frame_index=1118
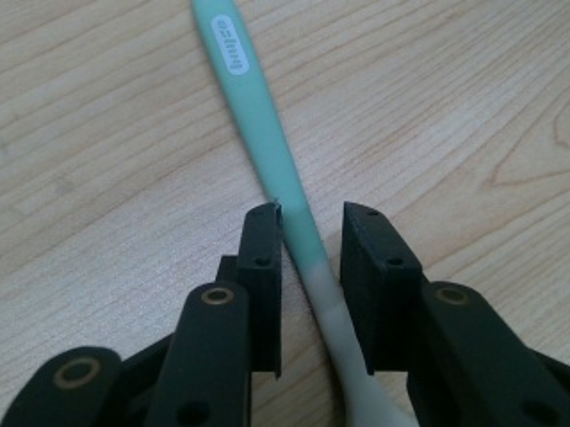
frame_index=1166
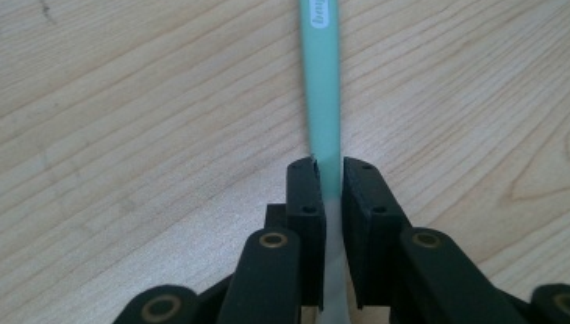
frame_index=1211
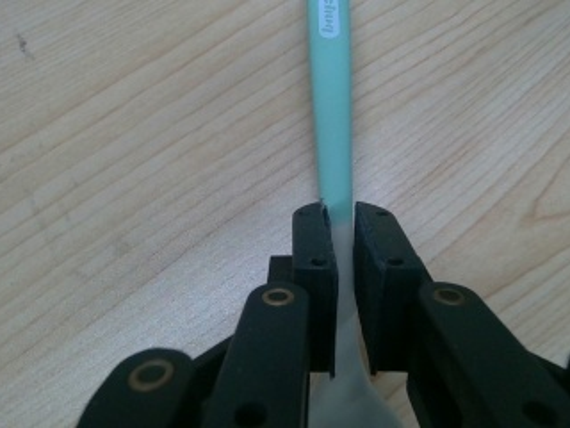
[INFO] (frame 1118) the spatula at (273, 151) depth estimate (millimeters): 118
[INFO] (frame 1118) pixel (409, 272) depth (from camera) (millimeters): 70
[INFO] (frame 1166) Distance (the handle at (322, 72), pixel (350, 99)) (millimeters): 26
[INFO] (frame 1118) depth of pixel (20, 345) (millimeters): 104
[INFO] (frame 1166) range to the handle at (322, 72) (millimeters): 110
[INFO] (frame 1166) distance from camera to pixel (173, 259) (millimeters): 115
